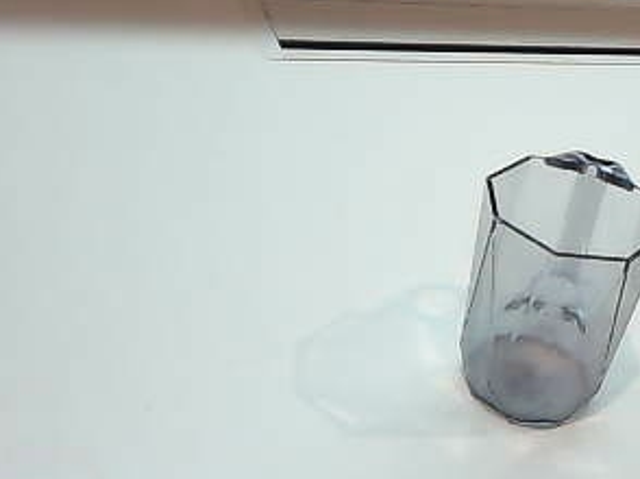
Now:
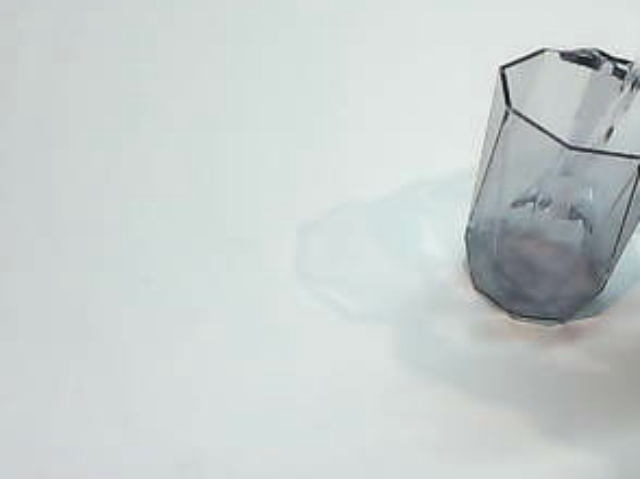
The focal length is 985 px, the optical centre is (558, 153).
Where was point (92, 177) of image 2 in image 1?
[93, 303]
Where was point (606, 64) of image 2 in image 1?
[590, 167]
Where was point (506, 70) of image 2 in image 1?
[492, 180]
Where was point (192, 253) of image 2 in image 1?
[191, 375]
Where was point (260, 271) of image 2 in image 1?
[258, 389]
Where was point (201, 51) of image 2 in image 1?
[199, 170]
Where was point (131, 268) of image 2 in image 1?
[131, 394]
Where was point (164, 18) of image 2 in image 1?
[163, 139]
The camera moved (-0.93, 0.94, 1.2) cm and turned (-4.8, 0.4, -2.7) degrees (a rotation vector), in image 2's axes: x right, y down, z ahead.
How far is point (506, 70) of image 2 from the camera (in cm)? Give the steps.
In image 1: (492, 180)
Lens distortion: small
Corrected for the turn = (492, 180) rotated by (4.8, -0.4, 2.7) degrees = (486, 94)
Disparity in y = 94 - 70 = 24 px
Pixels from centre = 94 - 153 = -59 px
Depth = (focal length * move down - pixels from centre * move ahead) / disparity = (985 * 0.94 - (-59) * 1.2) / 24 = (925.9 - (-70.8)) / 24 = 996.7 / 24 = 41.5 cm
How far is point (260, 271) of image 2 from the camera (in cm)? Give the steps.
In image 1: (258, 389)
Lens distortion: small
Corrected for the turn = (258, 389) rotated by (4.8, -0.4, 2.7) degrees = (247, 289)
Disparity in y = 289 - 271 = 18 px
Pixels from centre = 289 - 153 = 136 px
Depth = (focal length * move down - pixels from centre * move ahead) / disparity = (985 * 0.94 - 136 * 1.2) / 18 = (925.9 - 163.2) / 18 = 762.7 / 18 = 42.4 cm
